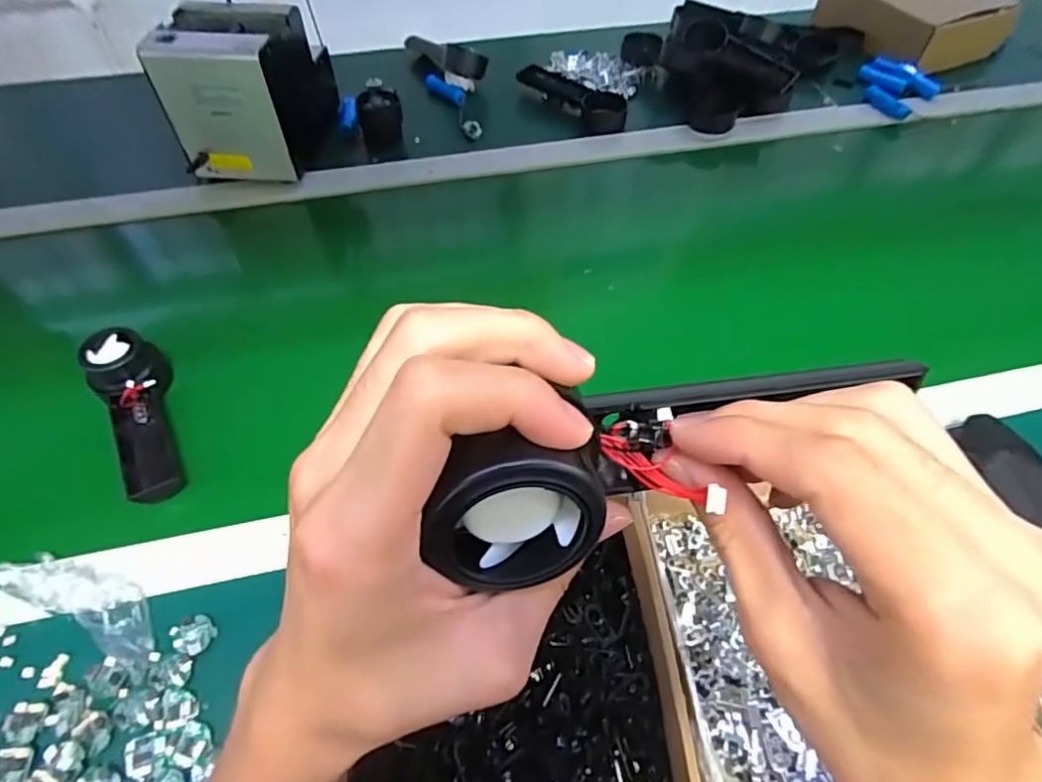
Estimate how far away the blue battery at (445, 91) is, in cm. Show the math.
Edges: (424, 79), (465, 100)
True size ≈ 6.3 cm
Size in the image = √((465 - 424)² + (100 - 79)²) = 46 px
Focal length ≈ 600 px
Depth = focal length × true size / size in the image = 600 × 6.3 / 46 = 82.2 cm
